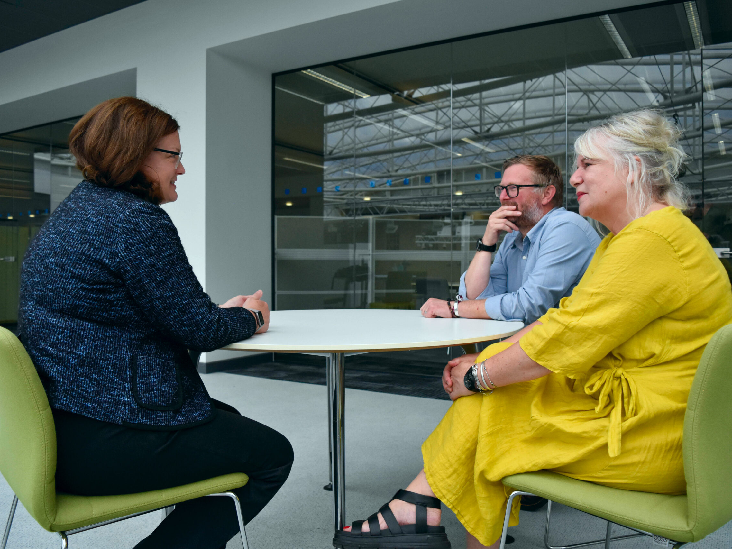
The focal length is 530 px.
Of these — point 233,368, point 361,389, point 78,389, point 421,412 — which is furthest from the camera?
point 233,368

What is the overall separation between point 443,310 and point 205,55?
156 inches

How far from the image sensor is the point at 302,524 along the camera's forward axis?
204 centimetres

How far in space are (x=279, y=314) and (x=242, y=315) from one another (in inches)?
34.4

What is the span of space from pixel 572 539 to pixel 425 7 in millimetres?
3838

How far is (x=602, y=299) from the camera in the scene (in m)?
1.14

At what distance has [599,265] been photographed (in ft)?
3.96

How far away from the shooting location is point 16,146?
8.21 metres

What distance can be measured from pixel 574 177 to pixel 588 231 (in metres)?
0.66

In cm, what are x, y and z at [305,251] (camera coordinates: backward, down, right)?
(-569, -25, -65)

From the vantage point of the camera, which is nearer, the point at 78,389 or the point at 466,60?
the point at 78,389

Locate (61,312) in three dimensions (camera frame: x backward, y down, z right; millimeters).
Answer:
(-1164, 82, -666)

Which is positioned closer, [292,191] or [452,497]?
[452,497]

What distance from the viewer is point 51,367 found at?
1.15m

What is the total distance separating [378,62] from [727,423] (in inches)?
194

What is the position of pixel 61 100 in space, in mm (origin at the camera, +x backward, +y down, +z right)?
(-6566, -2145, -3765)

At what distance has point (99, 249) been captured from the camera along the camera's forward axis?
1.18m

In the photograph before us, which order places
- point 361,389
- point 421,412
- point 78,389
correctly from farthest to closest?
point 361,389, point 421,412, point 78,389

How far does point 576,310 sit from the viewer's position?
117 cm

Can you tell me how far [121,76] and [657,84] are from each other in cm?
510

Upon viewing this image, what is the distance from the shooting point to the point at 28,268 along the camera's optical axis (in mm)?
1207

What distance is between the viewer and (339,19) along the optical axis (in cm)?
440

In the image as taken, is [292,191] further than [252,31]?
Yes
